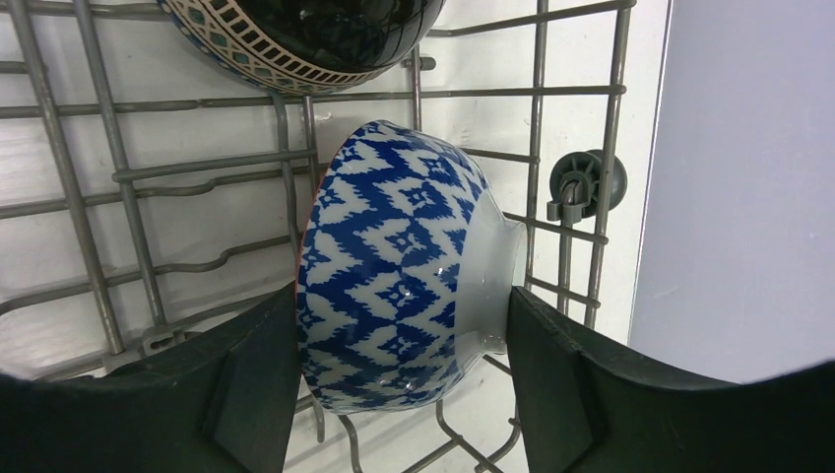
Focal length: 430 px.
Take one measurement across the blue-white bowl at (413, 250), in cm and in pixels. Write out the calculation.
Physical size ≈ 6.3 cm
Edges: (302, 251), (506, 307)
Size in the image = sqrt((506 - 302)^2 + (307 - 251)^2) = 212 px
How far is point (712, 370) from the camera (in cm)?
46.1
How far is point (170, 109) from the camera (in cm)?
14.8
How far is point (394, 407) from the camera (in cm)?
13.3
